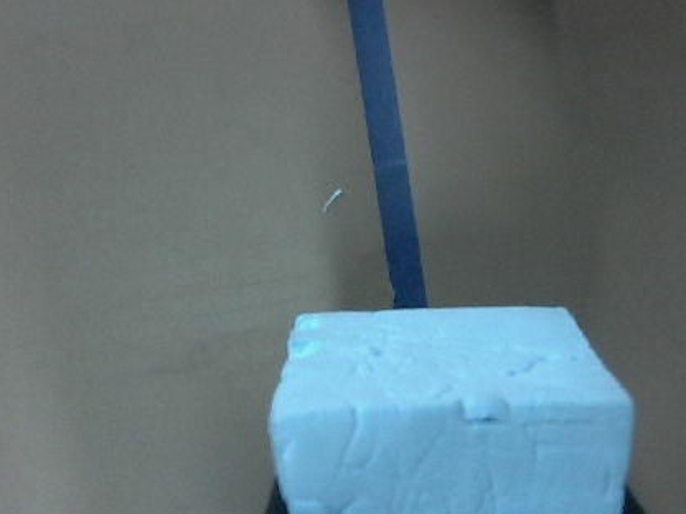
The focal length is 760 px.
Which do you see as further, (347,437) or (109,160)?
(109,160)

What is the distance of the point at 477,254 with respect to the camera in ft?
0.723

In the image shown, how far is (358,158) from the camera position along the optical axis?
0.721 feet

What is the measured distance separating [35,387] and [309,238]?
0.093 m

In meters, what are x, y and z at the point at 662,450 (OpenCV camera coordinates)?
(0.094, 0.057, 0.222)

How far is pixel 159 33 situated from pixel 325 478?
146 millimetres

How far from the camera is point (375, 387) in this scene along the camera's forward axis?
5.05 inches

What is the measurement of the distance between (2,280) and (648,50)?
199mm

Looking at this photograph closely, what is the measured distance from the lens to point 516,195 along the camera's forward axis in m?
0.218

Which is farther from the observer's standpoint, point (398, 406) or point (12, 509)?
point (12, 509)

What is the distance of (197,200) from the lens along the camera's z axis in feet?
0.735

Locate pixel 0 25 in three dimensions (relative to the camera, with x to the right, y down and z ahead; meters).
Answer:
(-0.098, -0.067, 0.222)

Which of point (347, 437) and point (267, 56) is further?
point (267, 56)

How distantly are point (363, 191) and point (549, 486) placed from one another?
115 mm

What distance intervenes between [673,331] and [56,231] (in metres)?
0.182

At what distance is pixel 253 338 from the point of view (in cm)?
22.7

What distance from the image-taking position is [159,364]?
23.0 centimetres

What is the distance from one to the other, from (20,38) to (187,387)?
112 mm

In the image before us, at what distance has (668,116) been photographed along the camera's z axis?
0.696 feet

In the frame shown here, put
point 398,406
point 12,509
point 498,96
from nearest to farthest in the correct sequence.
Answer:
point 398,406, point 498,96, point 12,509

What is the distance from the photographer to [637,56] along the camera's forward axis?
21.1cm

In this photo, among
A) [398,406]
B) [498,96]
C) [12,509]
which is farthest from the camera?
[12,509]

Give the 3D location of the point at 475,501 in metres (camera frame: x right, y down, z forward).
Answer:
(0.022, 0.040, 0.125)
